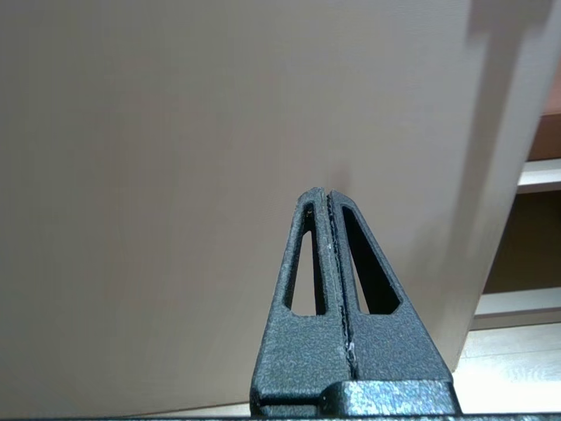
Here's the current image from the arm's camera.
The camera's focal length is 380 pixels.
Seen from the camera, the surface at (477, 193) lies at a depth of 18.7 in.
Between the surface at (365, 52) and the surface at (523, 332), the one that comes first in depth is the surface at (365, 52).
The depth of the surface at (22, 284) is 22.7 in.
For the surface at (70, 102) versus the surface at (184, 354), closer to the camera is the surface at (70, 102).
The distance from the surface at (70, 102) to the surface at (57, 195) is 5.2 in.
